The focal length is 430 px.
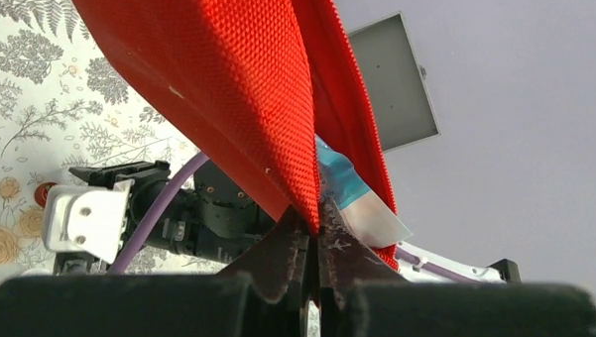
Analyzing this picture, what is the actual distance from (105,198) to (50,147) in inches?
7.41

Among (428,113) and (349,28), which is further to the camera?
(349,28)

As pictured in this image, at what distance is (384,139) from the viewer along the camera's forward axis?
0.858 metres

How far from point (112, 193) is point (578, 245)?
86.0 cm

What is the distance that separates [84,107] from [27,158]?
0.302 feet

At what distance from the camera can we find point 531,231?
85.2 cm

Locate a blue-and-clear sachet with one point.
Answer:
(353, 195)

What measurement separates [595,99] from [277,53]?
0.885 meters

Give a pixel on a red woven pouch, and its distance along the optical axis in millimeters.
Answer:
(194,38), 84 millimeters

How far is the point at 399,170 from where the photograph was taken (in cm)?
96.2

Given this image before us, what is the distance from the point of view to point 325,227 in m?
0.110

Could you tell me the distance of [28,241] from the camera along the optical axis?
0.406m

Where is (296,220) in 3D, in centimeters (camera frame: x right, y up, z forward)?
(0.0, -1.4, 11.4)

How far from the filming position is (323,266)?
8.5cm

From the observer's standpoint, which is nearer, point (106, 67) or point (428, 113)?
point (106, 67)

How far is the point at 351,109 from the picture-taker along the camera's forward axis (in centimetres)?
11.9

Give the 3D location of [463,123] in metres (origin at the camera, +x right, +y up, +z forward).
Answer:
(0.351, 0.096, 0.883)

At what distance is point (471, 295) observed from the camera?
33 millimetres

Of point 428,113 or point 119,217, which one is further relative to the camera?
point 428,113
